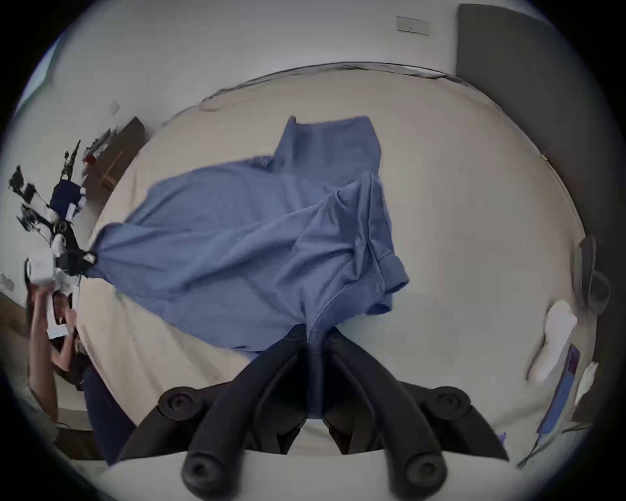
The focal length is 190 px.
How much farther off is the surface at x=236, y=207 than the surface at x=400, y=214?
6.7 centimetres
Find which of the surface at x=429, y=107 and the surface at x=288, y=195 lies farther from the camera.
The surface at x=429, y=107
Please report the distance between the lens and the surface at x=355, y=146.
27.8 centimetres
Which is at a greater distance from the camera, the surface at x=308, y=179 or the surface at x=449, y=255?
The surface at x=308, y=179
